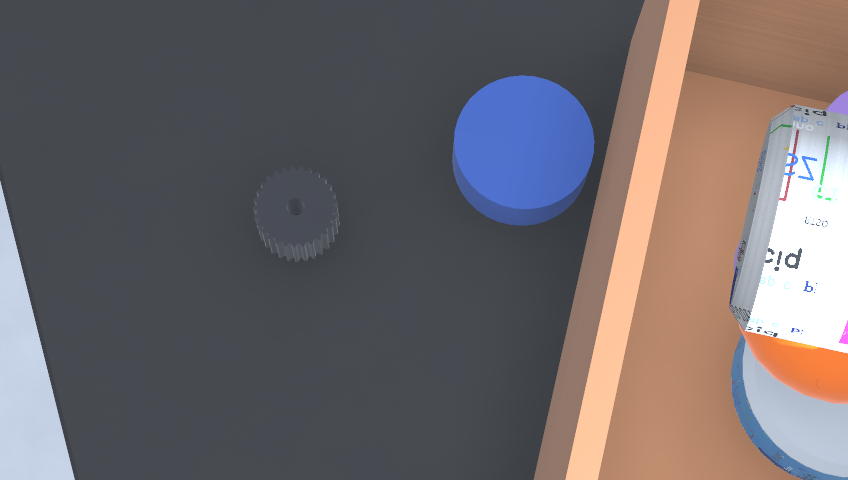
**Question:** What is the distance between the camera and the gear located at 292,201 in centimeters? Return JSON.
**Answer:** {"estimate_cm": 75.7}

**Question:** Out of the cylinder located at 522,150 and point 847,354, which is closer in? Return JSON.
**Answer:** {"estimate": "point 847,354"}

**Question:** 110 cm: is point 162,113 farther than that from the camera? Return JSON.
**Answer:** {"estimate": false}

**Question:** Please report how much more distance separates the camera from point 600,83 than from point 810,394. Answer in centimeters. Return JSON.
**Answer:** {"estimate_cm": 14.5}

